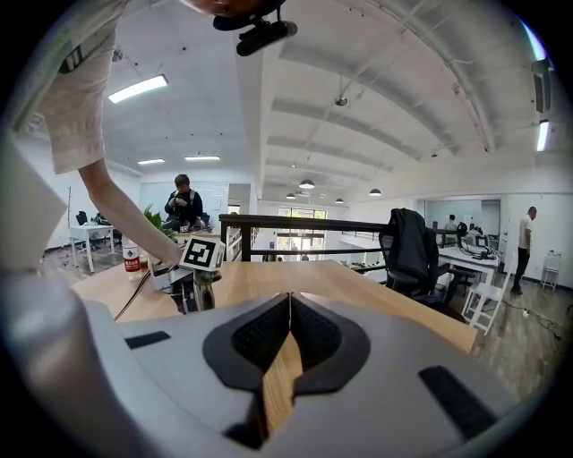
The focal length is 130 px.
1. Depth estimate for the jacket at x=413, y=246, please. Answer in meters.
0.88
2. The spot at pixel x=201, y=182 or the spot at pixel x=376, y=225: which one is nearer the camera?
spot at pixel x=376, y=225
3. Which is further into the scene, the spot at pixel x=380, y=200 or the spot at pixel x=414, y=239?
spot at pixel x=380, y=200
4. The spot at pixel x=329, y=131: how much farther than the spot at pixel x=183, y=233 (meters)?
2.02
5. Can you tell how far the spot at pixel x=281, y=172 is from the camera (meters)?
6.51
